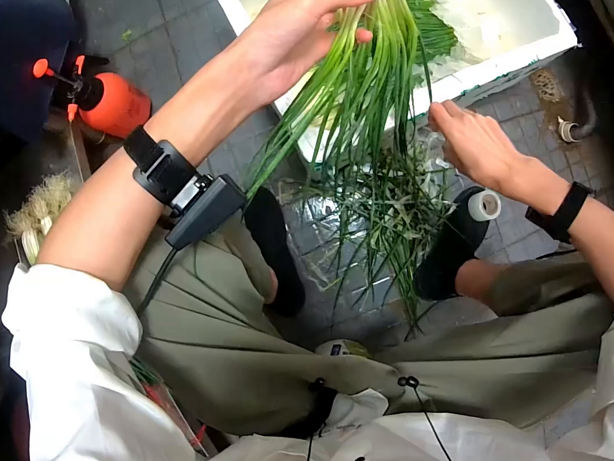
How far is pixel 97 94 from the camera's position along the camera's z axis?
2.019 feet

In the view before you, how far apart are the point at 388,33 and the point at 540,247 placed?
69.0 centimetres

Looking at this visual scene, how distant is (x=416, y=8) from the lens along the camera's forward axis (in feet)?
2.167

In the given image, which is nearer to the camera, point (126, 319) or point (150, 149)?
point (150, 149)

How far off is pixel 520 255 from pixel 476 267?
336 millimetres

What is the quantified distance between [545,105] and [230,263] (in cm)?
93.6

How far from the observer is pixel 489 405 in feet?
1.246

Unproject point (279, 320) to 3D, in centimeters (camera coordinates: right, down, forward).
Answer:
(-6.6, 21.3, 81.6)

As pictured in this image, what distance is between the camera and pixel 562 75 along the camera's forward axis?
77.0cm

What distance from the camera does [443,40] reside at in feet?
2.161

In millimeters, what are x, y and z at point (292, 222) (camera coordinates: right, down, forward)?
(-32, -18, 804)

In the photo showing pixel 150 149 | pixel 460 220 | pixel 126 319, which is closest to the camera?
pixel 150 149

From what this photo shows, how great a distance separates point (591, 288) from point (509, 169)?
0.543 ft

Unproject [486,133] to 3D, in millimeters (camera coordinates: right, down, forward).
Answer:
(211, -115, 365)

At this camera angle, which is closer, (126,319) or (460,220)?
(126,319)

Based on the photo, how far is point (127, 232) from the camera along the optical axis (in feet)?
0.753

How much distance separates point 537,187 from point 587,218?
6.7 centimetres

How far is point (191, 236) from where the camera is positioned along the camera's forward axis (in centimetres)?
27.3

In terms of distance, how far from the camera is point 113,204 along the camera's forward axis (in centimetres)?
21.7

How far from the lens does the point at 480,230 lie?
73.9 cm

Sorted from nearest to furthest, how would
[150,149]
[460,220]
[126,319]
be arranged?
[150,149] < [126,319] < [460,220]

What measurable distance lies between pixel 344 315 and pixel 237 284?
454mm
